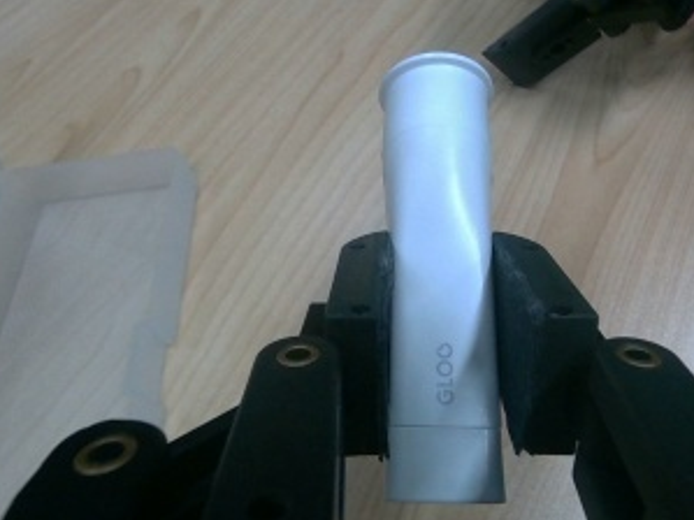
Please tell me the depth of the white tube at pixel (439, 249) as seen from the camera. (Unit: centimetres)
8.7 cm
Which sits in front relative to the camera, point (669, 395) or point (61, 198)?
point (669, 395)
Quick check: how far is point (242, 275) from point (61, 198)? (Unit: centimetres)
9.1 cm
